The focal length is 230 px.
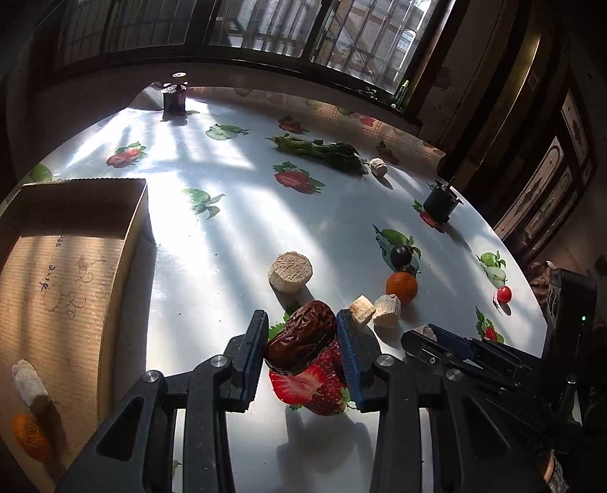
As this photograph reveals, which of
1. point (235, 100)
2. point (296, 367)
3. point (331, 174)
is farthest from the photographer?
point (235, 100)

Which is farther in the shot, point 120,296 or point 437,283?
point 437,283

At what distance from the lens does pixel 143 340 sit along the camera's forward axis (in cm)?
12.4

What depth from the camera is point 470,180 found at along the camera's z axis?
1.029 m

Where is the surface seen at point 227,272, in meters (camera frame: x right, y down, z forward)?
(-0.061, 0.014, 0.185)

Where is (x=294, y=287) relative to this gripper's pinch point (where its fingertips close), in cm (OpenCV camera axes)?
(-0.6, -1.0, 4.7)

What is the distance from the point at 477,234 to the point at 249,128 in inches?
21.31

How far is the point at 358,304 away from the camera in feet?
0.559

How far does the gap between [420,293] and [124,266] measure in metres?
0.287

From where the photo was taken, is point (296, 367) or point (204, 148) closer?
point (296, 367)

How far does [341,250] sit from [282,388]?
153 mm

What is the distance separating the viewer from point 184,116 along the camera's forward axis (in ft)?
1.307

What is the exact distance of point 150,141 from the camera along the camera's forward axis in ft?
0.956

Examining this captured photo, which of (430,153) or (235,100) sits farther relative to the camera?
(430,153)

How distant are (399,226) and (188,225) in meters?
0.283

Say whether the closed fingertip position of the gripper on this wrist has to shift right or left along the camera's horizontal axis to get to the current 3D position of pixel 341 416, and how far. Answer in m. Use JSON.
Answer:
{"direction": "right", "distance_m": 0.027}

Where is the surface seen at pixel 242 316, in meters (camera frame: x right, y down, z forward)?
(-0.044, 0.045, 0.163)

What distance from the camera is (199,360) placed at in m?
0.131

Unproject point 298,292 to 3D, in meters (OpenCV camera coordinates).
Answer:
(-0.003, 0.031, 0.192)

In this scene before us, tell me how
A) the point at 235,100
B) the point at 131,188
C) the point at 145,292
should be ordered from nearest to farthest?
the point at 145,292 < the point at 131,188 < the point at 235,100

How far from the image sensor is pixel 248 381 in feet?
0.230

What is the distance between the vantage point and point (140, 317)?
0.133m

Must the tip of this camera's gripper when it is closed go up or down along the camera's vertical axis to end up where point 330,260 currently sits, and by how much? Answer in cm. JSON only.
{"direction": "up", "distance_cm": 3.0}

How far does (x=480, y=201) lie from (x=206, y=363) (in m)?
1.622

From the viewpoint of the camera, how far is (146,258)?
0.166 meters

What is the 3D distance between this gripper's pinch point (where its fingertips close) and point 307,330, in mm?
25

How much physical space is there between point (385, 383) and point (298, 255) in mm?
130
